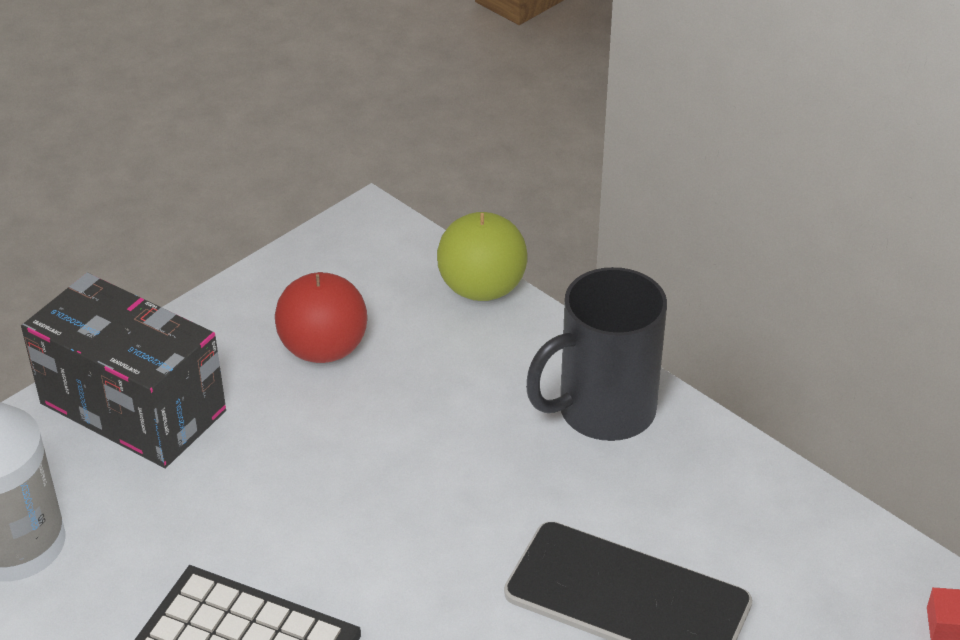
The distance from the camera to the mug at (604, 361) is 1188 millimeters.
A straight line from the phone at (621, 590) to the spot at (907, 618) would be 191 millimeters long.
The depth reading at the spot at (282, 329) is 1272 millimeters.
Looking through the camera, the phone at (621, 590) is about 1128 millimeters away.
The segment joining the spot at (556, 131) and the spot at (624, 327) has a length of 1864 millimeters.
